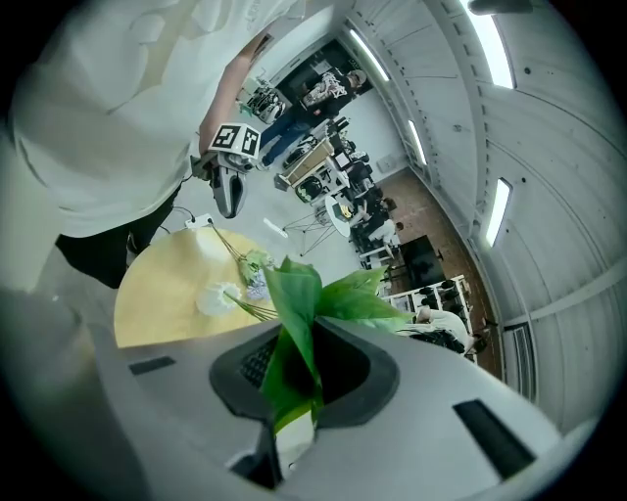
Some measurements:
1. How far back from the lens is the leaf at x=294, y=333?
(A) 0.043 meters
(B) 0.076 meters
(B) 0.076 meters
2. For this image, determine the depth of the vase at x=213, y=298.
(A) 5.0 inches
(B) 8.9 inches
(B) 8.9 inches
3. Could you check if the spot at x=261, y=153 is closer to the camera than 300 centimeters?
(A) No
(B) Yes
(B) Yes
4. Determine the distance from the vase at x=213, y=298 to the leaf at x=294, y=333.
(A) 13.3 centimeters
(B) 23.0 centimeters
(B) 23.0 centimeters
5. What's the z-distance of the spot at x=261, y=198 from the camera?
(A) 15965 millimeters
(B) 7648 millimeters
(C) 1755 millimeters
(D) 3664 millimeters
(C) 1755 millimeters
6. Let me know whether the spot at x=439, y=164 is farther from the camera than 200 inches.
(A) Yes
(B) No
(B) No
